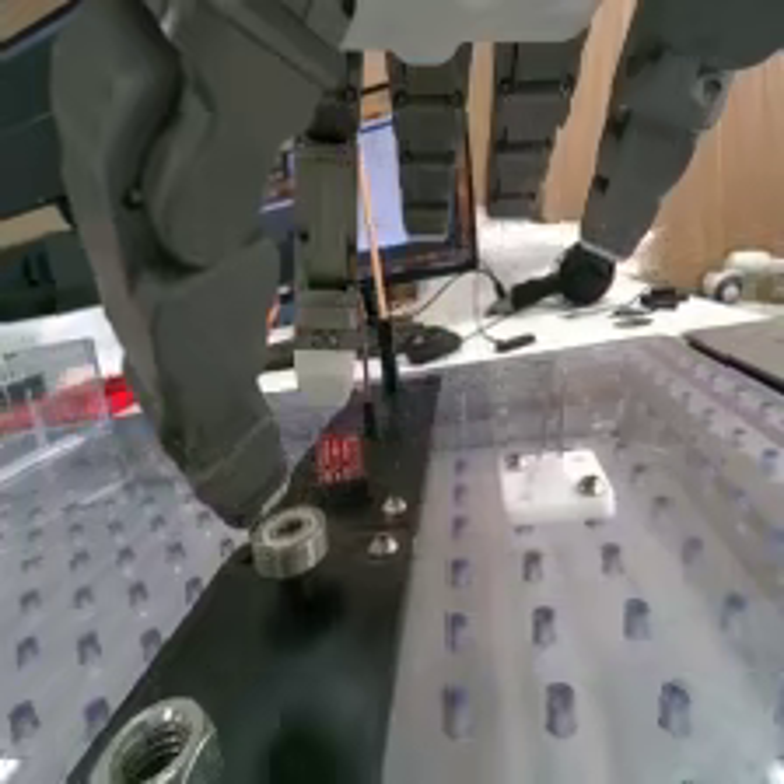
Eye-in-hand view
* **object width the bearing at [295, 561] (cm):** 2
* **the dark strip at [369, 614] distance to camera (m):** 0.14
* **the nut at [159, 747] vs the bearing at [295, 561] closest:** nut
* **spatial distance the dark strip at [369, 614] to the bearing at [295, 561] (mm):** 24
